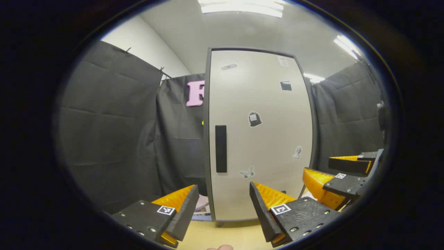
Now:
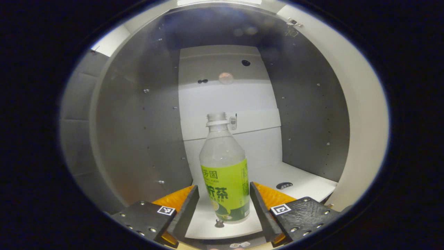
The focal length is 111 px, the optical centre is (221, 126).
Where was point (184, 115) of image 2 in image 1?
hidden
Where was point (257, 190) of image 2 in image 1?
on the gripper
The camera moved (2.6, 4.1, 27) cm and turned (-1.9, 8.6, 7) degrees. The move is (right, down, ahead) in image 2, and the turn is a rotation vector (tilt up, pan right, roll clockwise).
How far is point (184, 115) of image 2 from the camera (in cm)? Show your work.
Match in image 1: hidden, so can't triangulate
Depth ≈ 34.8 cm
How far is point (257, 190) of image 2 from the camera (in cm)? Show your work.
Match in image 1: it moves with the camera, so can't triangulate
Depth ≈ 10.6 cm
